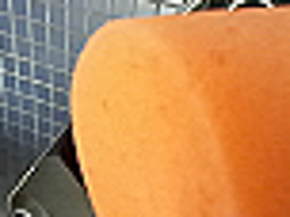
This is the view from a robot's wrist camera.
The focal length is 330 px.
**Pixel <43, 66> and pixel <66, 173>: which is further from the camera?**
pixel <43, 66>

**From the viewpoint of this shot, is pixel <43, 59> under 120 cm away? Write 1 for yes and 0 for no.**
1

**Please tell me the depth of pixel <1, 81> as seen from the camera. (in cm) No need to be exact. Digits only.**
95

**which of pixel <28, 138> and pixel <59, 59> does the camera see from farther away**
pixel <28, 138>

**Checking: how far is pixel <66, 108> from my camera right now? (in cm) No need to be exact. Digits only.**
88

